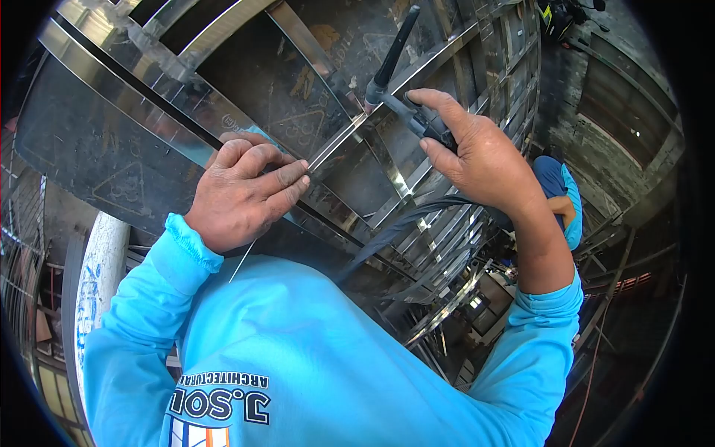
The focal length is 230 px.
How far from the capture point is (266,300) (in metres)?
0.243

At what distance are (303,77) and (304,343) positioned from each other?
0.995ft

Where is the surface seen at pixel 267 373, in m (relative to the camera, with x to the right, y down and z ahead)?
(-0.063, 0.129, 0.146)

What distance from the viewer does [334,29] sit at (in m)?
0.230

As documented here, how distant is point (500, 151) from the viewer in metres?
0.161

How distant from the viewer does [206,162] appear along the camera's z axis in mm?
206

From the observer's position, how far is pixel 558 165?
82.3cm

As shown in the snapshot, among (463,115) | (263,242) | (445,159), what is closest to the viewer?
(463,115)

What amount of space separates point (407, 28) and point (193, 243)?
28.6 cm

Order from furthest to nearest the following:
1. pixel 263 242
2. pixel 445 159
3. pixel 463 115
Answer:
pixel 263 242
pixel 445 159
pixel 463 115

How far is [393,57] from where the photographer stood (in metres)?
0.184

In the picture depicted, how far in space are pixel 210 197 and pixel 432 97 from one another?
0.768ft

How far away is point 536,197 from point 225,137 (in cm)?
31.5

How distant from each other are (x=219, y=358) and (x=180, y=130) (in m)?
0.209

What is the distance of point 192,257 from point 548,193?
143.3cm

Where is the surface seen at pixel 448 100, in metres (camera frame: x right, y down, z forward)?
(0.094, -0.103, 0.174)

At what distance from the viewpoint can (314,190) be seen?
319 millimetres

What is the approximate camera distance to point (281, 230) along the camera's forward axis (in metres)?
0.391

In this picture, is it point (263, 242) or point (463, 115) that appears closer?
point (463, 115)

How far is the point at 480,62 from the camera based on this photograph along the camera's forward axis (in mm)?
372

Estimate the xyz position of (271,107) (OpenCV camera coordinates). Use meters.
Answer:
(-0.093, -0.136, 0.260)
